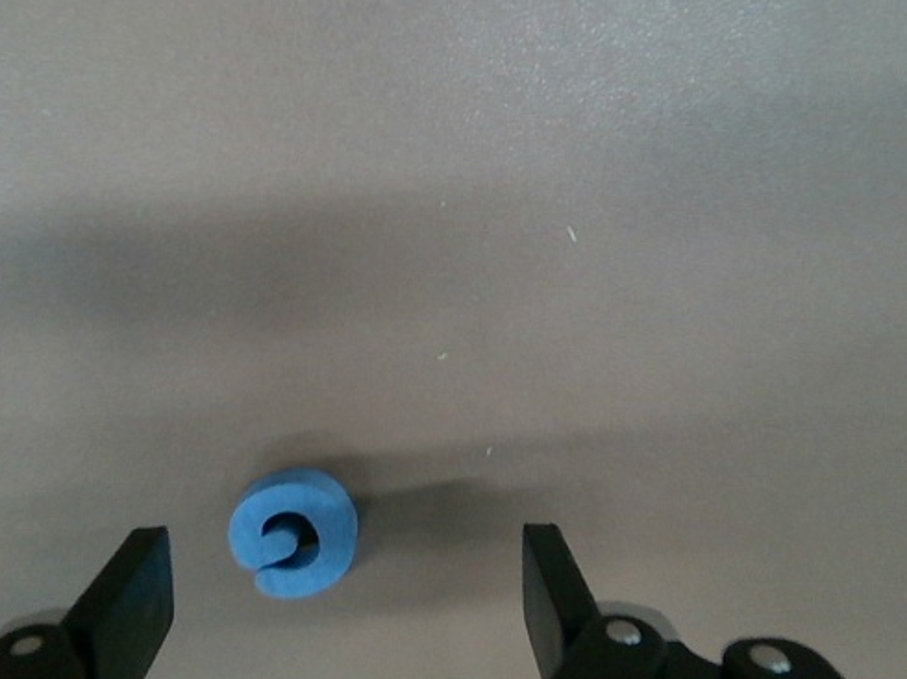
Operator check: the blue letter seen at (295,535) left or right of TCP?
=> Left.
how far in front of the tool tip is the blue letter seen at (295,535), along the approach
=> 0.6 in.
